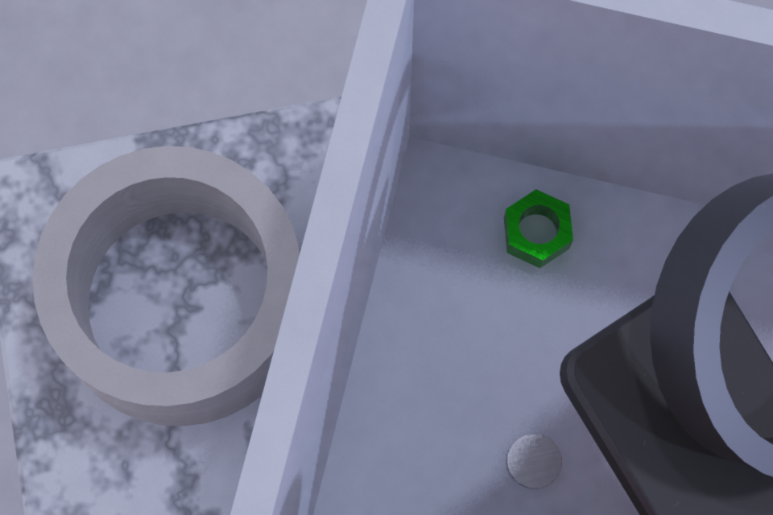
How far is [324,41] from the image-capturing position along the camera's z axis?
1.575m

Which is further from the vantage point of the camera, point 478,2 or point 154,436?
point 154,436

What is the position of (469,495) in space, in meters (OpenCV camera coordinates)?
(0.033, 0.093, 0.649)

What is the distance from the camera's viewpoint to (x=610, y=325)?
1.726 ft

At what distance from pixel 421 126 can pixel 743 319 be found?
0.181m

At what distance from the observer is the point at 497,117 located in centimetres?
64.0

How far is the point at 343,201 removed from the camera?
50.6 centimetres

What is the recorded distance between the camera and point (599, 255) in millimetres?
674

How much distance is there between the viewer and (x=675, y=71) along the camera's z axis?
1.824 feet

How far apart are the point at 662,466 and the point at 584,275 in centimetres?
16.5

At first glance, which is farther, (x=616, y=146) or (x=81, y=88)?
(x=81, y=88)

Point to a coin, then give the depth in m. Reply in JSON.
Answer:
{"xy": [534, 461], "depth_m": 0.651}

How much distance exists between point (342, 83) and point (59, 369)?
927 mm

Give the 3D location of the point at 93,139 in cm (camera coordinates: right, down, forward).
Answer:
(-27.4, -11.0, 155.1)

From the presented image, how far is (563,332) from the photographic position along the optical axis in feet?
2.185

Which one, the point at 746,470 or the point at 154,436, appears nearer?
the point at 746,470

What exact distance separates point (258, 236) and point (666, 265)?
0.198 metres

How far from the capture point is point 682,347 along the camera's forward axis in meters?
0.492
